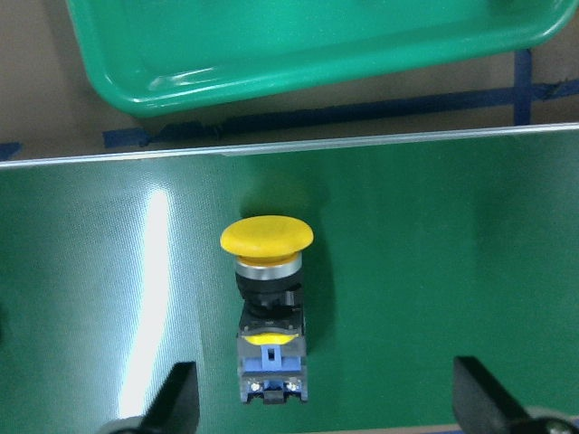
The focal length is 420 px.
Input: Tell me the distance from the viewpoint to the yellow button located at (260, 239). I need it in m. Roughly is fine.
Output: 0.17 metres.
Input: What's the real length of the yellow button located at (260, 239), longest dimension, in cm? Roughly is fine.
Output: 4 centimetres.
